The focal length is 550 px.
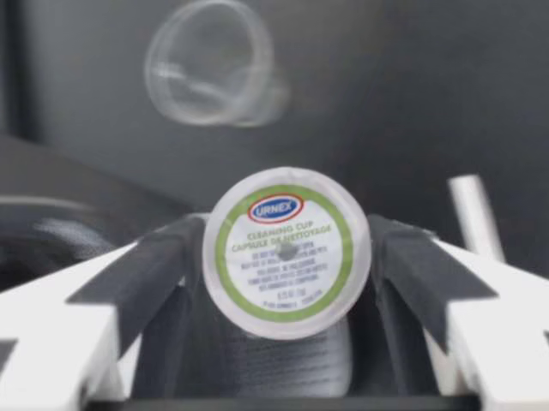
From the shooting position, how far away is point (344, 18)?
43.0 centimetres

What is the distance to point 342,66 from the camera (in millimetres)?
427

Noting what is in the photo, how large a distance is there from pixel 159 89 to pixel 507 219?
1.044ft

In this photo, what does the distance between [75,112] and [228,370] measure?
0.302 metres

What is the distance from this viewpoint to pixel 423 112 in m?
0.398

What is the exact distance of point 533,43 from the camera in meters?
0.371

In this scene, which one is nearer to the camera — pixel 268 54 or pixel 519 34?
pixel 519 34

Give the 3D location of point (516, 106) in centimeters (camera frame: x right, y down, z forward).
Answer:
(15.3, -6.6, 37.2)

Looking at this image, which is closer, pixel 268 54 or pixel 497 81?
pixel 497 81

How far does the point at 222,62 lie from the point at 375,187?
16.3 cm

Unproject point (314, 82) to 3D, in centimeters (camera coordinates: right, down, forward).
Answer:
(1.8, -9.6, 43.6)

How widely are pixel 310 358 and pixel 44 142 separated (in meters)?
0.355

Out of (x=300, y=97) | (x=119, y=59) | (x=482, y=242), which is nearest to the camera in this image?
(x=482, y=242)

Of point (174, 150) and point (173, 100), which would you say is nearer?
point (173, 100)

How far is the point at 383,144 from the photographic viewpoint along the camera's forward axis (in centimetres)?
40.8

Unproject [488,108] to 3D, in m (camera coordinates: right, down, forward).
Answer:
(0.136, -0.066, 0.379)

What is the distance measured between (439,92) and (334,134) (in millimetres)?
84

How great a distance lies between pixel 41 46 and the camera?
1.852 ft

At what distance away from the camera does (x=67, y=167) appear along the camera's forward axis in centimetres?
31.0

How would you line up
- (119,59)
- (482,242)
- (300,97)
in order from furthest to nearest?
(119,59)
(300,97)
(482,242)

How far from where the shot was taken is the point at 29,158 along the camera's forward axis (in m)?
0.288

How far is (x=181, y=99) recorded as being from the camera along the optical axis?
0.410 meters

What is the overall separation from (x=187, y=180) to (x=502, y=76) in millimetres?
266
